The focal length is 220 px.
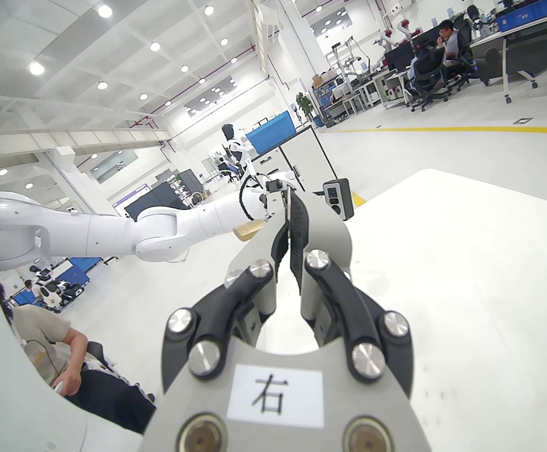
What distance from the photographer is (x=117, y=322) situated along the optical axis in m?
2.868

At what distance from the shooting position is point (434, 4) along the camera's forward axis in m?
3.136

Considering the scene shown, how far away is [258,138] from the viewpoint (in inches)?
76.68

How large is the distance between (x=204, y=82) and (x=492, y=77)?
6.053 metres

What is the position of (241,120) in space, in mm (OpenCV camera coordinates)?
(-855, -2926, 5892)

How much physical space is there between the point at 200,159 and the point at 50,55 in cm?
351.6

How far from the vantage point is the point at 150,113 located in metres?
5.652

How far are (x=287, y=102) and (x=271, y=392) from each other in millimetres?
6812

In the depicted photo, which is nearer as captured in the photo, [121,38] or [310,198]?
[310,198]

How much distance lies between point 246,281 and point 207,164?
6086 millimetres

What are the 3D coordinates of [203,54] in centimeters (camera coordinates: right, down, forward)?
(-168.4, -412.0, 491.6)

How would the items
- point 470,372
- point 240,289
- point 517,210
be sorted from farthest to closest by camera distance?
point 517,210 → point 470,372 → point 240,289

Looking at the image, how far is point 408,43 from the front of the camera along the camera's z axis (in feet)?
10.409

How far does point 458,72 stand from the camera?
2988mm

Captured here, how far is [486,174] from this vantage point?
1.457 meters

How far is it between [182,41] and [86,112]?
2446 millimetres

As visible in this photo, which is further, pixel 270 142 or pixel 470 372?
pixel 270 142

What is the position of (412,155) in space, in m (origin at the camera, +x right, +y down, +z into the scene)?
(1.552, -0.776, 2.338)

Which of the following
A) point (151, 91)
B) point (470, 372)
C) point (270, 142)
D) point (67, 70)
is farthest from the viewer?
point (151, 91)

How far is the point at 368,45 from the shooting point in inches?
203.52

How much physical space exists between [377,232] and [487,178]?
60.79 inches

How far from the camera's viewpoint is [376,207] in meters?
0.643

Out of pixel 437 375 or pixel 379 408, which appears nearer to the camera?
pixel 379 408
